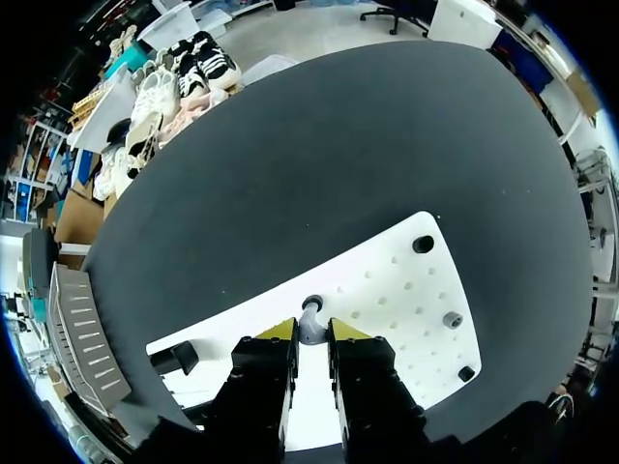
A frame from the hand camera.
The distance between the lens and the loose earbud seen at (309, 320) is 93 mm.
Looking through the camera, the spot at (362, 327) is about 123 mm away.
The spot at (295, 305) and the loose earbud seen at (309, 320) are 38 mm apart.
In this image, the depth of the spot at (246, 277) is roughly 143 mm.
The spot at (368, 251) has a depth from the camera of 126 mm.
The depth of the spot at (295, 305) is 129 mm.
Along the camera's viewing axis, the spot at (250, 153) is 149 mm out.
